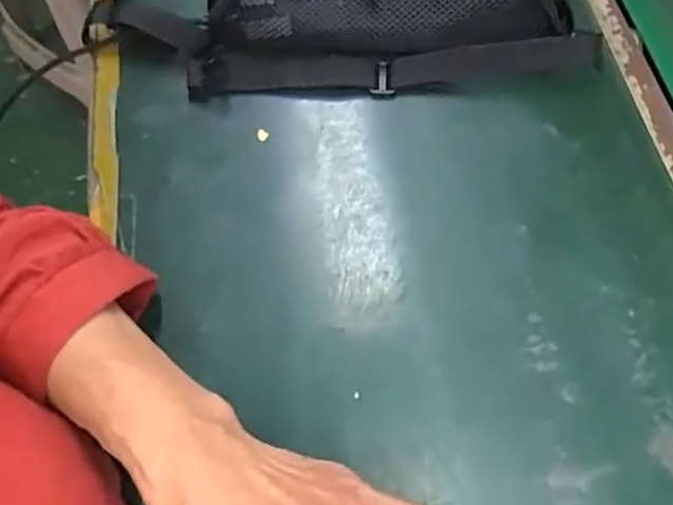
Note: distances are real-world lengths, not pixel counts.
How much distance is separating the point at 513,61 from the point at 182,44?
25.7cm

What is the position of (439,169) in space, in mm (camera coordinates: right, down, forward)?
(75, -61, 449)

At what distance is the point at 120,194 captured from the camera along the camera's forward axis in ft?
1.500

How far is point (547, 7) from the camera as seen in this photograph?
0.442 metres

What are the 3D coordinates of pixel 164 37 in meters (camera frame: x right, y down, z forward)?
(-0.133, -0.169, 0.488)

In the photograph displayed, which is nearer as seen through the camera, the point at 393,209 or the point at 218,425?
the point at 218,425

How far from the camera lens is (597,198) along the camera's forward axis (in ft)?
1.388

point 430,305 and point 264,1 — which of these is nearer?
point 430,305

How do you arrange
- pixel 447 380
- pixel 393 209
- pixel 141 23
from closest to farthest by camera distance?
pixel 447 380 < pixel 393 209 < pixel 141 23

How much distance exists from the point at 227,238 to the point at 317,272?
0.067m

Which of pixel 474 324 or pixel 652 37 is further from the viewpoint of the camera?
pixel 652 37

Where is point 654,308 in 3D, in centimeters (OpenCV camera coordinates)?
(20.5, 3.5, 39.9)

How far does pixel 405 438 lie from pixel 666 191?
23.7 cm

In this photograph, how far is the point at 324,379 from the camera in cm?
40.7

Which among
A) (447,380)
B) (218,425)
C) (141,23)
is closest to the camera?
(218,425)

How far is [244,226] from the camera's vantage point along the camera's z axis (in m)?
0.446

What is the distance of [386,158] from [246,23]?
15.2 cm

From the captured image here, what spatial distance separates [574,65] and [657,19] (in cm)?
12.3

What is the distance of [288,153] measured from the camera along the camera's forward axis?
18.36 inches

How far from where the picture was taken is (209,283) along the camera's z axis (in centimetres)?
43.0

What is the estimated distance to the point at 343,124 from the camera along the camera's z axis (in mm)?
470

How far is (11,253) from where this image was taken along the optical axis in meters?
0.357

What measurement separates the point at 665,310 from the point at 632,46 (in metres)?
0.226
